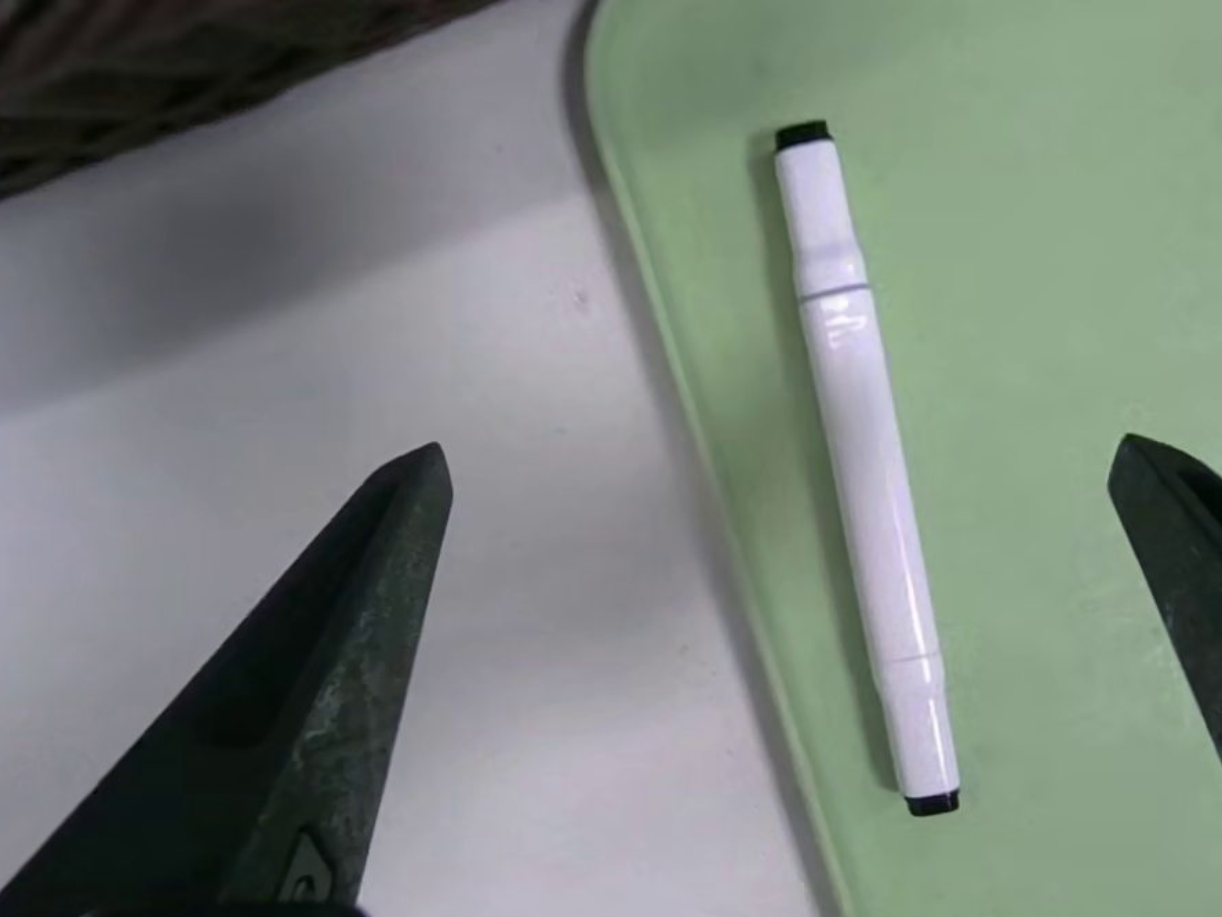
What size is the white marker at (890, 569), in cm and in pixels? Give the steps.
Physical span ≈ 15.3 cm
Endpoints: (801, 125), (939, 813)
Apparent span = √((939 - 801)² + (813 - 125)²) = 702 px
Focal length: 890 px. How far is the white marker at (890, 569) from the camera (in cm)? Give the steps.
Depth = focal length × physical span / apparent span = 890 × 15.3 / 702 = 19.4 cm
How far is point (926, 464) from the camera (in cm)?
20.6
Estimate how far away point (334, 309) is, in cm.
21.2
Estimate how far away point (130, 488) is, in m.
0.217
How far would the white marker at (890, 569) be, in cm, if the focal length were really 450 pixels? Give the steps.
Depth = focal length × physical span / apparent span = 450 × 15.3 / 702 = 9.8 cm
